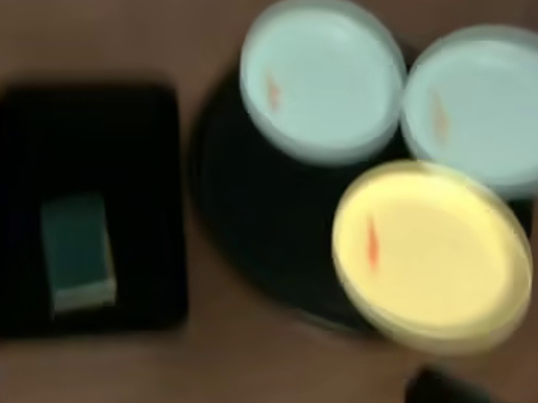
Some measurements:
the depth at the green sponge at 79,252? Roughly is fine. about 48 centimeters
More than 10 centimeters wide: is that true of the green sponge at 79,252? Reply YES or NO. NO
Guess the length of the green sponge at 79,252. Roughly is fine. about 12 centimeters
